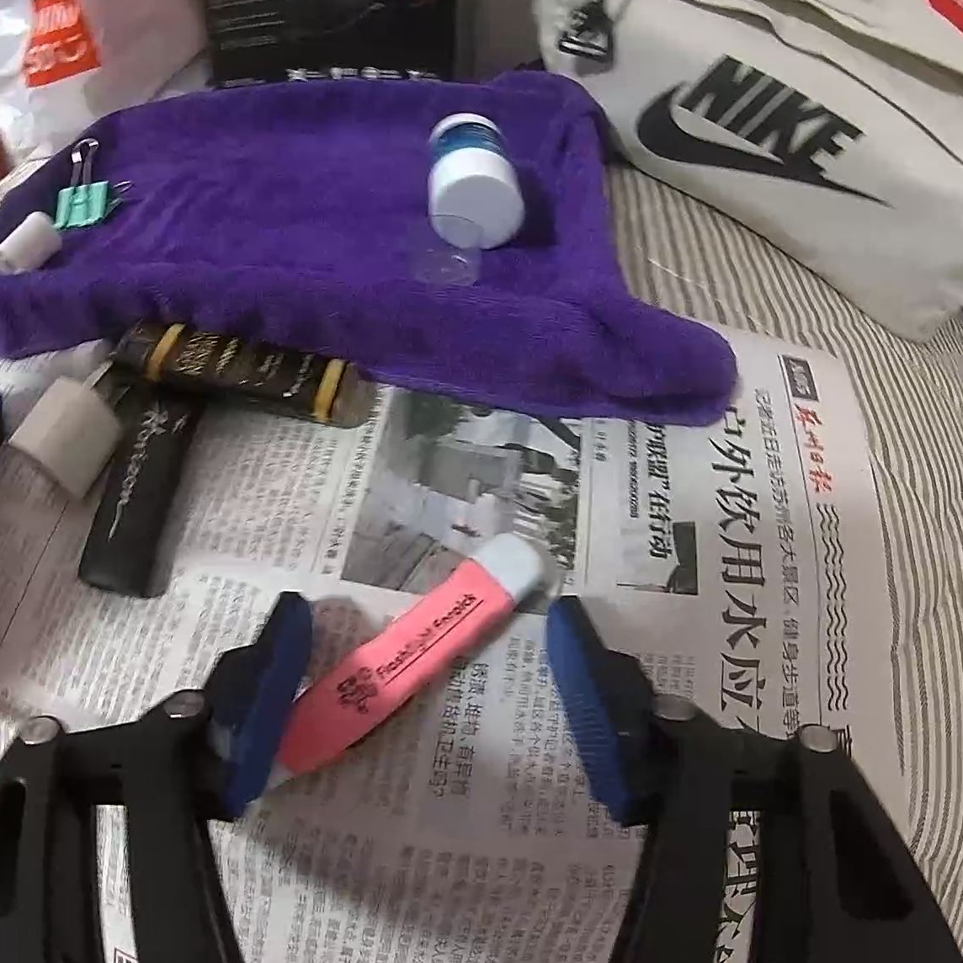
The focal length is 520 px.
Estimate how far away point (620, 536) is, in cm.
13.5
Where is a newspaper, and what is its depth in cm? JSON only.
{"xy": [454, 856], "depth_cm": 9.1}
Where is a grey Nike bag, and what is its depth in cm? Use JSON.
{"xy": [763, 119], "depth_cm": 17.3}
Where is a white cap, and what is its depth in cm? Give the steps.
Pixel: (510, 560)
Endpoints: (491, 539), (537, 585)
Apparent span = √((537 - 491)² + (585 - 539)²) = 65 px
Physical span ≈ 1.7 cm
Depth = focal length · physical span / apparent span = 520 · 1.7 / 65 = 13.6 cm
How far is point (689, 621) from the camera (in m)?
0.12
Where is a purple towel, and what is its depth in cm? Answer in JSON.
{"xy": [272, 214], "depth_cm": 21.3}
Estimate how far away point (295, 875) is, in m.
0.09
